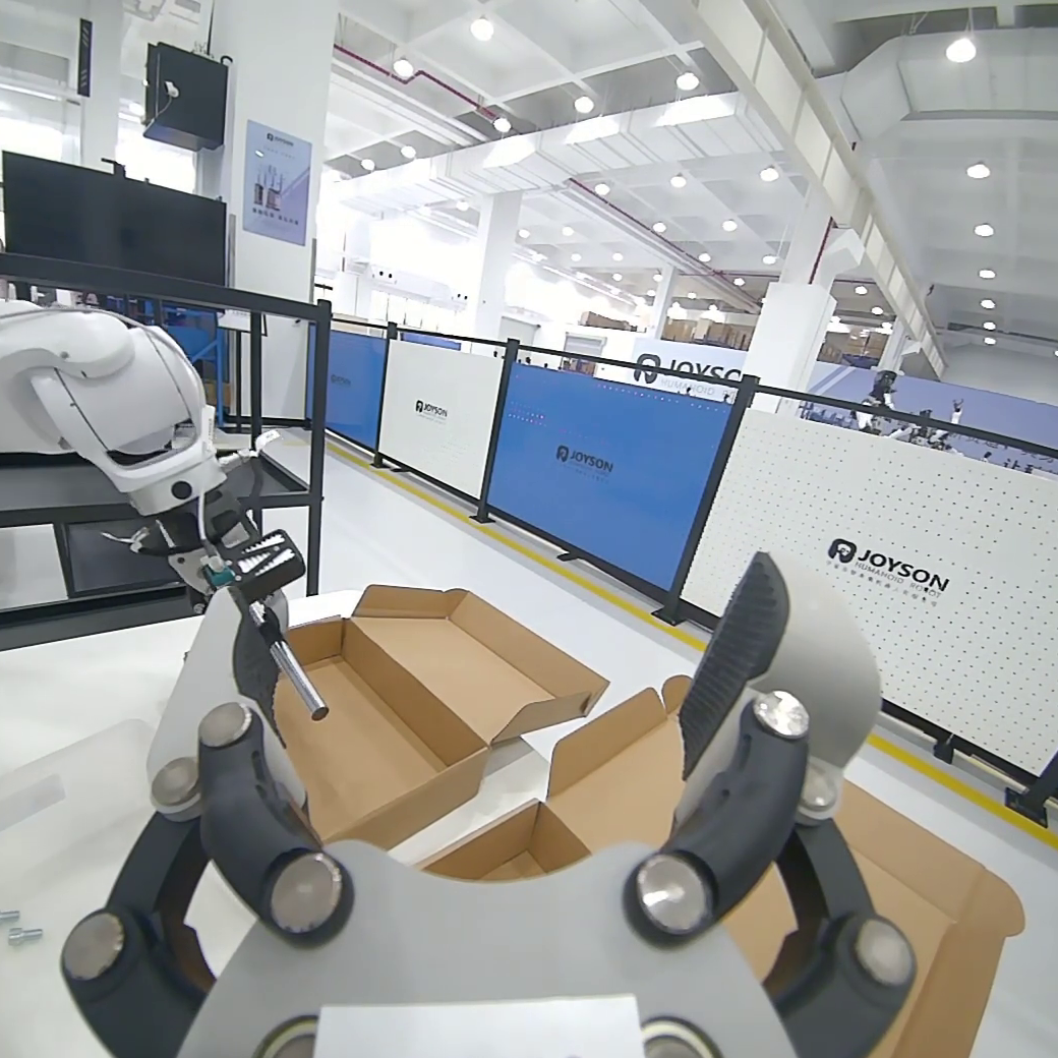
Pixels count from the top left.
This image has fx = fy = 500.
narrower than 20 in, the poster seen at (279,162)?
yes
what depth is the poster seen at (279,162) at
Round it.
2.51 m
